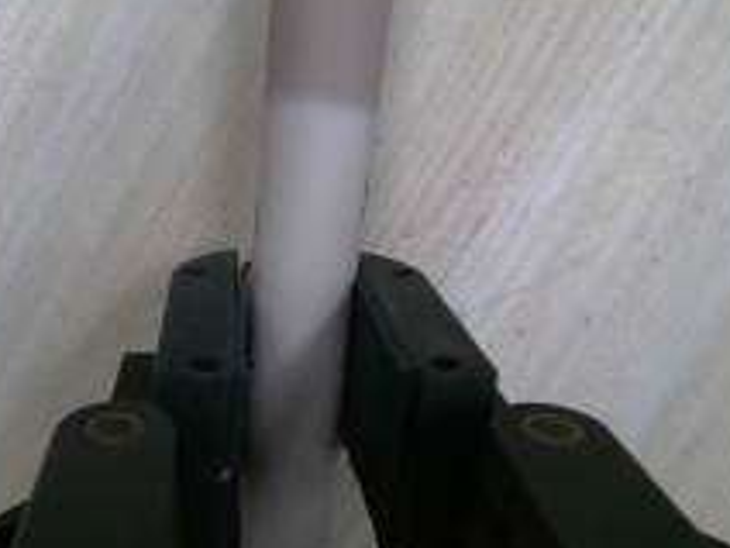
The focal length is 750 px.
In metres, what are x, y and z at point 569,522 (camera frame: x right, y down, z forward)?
(0.016, 0.020, 0.064)

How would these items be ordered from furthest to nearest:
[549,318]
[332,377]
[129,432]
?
[549,318] → [332,377] → [129,432]

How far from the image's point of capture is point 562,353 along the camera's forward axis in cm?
12.0

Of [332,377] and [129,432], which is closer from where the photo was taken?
[129,432]

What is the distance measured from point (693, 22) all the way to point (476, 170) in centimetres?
4.0

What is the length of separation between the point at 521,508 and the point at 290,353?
3.4 centimetres

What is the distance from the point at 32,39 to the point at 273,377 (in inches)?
2.46

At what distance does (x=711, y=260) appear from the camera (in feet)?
0.408

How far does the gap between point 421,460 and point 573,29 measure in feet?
0.243

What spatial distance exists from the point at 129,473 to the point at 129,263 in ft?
0.166

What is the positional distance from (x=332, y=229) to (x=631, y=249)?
56 millimetres

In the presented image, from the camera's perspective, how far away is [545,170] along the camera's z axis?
0.120m

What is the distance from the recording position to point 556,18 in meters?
0.121

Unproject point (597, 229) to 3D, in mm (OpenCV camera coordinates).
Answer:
(34, -7, 121)

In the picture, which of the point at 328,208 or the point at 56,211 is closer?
the point at 328,208

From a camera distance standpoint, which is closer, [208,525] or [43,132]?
[208,525]

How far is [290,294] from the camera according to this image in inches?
3.48

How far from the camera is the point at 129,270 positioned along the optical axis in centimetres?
10.8

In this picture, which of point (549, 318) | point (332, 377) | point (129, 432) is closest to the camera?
point (129, 432)

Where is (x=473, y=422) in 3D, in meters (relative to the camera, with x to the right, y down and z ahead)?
(0.011, 0.015, 0.079)

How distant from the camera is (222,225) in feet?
0.363

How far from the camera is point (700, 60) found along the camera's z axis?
0.409 ft

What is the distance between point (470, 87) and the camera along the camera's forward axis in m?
0.118
